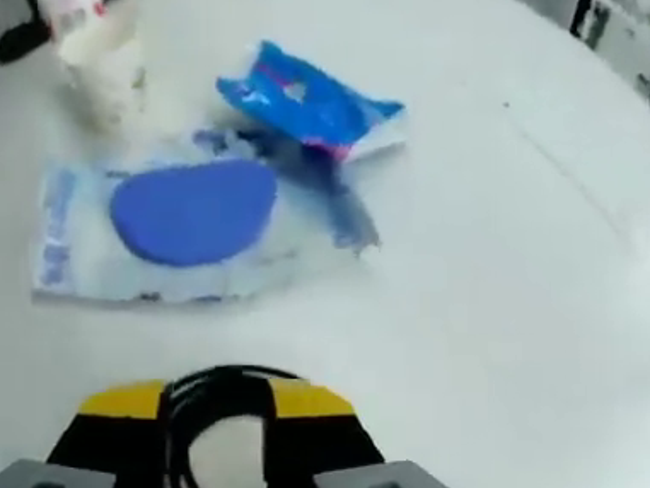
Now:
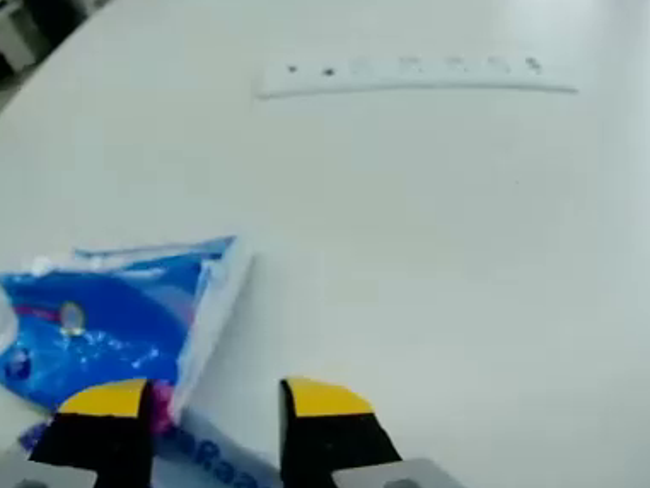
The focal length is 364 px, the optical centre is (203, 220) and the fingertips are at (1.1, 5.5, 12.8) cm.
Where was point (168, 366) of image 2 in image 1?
[346, 138]
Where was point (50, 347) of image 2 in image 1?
[272, 93]
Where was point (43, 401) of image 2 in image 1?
[250, 114]
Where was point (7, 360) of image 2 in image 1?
[234, 84]
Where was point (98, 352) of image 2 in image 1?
[302, 112]
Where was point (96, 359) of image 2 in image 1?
[301, 114]
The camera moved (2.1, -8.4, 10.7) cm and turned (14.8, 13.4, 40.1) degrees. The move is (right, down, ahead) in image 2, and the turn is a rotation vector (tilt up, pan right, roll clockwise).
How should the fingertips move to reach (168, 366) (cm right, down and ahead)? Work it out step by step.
In image 1: (346, 138)
Lens distortion: too large to triangulate
Depth ≈ 13.8 cm
Right of the camera ≈ -1.4 cm
Down from the camera ≈ 5.9 cm
Offset = (right, down, depth) - fingertips = (-1.4, 5.9, 13.8) - (1.1, 5.5, 12.8) = (-2.5, 0.4, 1.0) cm
If I closed now, would that point be between the fingertips? maybe
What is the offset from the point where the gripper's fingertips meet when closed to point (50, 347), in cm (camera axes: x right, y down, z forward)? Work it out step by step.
In image 1: (272, 93)
Lens distortion: too large to triangulate
Depth ≈ 16.5 cm
Right of the camera ≈ -7.8 cm
Down from the camera ≈ 6.5 cm
Offset = (right, down, depth) - fingertips = (-7.8, 6.5, 16.5) - (1.1, 5.5, 12.8) = (-8.9, 1.0, 3.7) cm
If I closed now, would that point be between the fingertips? no
